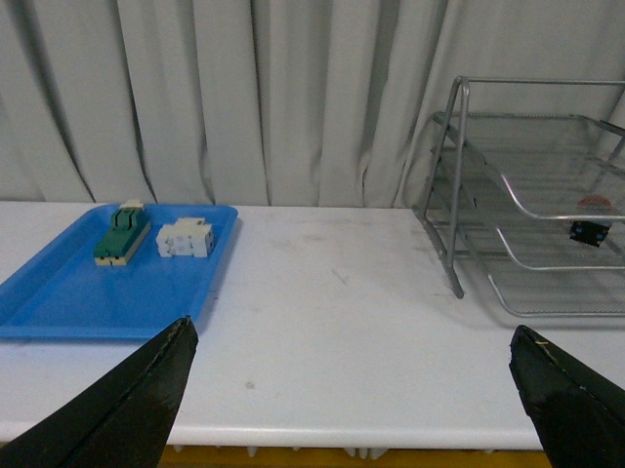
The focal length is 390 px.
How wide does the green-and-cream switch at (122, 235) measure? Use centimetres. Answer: 5.6
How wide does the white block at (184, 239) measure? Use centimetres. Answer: 8.4
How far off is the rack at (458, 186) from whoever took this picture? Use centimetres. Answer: 52.5
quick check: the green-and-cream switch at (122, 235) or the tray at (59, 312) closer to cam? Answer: tray
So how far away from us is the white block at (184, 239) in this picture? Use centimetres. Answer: 58.2
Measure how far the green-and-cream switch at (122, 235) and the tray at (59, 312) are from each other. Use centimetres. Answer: 15.3
